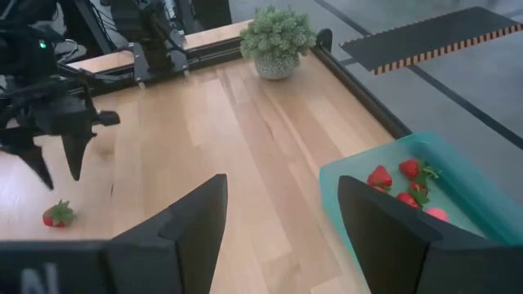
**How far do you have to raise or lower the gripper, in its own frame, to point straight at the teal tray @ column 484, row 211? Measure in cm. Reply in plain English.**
The up/down move of the end effector in its own frame that lines it up with the teal tray @ column 484, row 211 is 14.1cm down.

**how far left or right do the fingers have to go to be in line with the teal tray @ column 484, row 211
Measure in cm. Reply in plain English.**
To be in line with the teal tray @ column 484, row 211, the fingertips should slide 27.3cm right.

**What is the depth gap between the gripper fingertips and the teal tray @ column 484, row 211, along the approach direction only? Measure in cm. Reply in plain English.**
Measured along the approach axis, the fingertips are short of the teal tray @ column 484, row 211 by 18.9cm.

